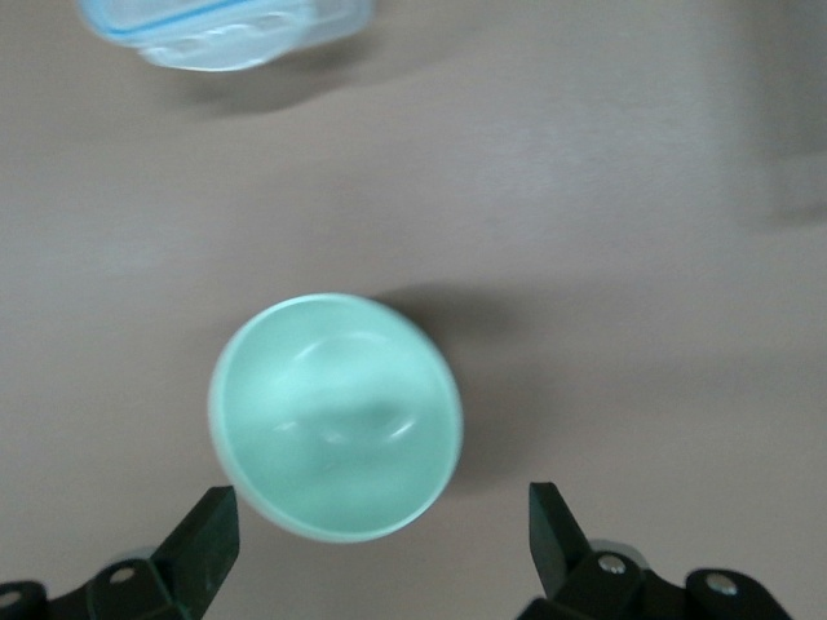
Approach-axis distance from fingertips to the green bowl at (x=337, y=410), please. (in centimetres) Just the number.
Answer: 14.3
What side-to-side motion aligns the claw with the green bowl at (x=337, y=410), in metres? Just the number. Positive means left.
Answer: +0.036
